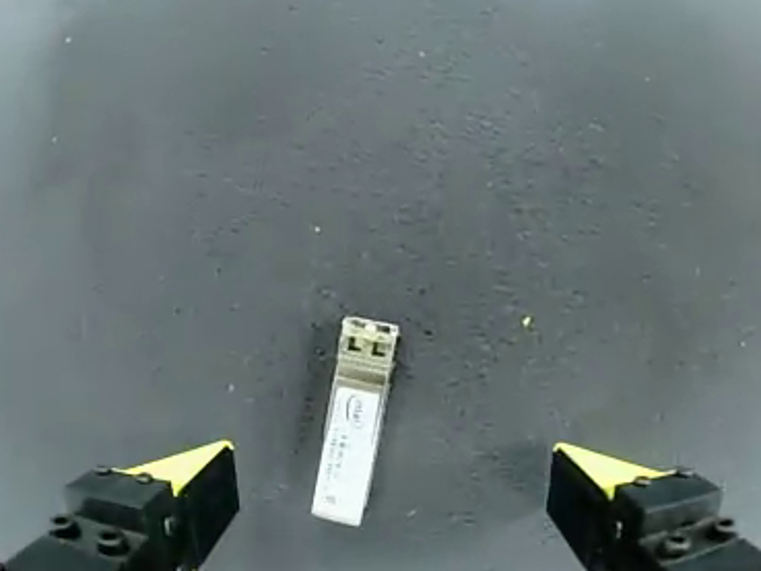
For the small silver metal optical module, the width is 1.5 cm.
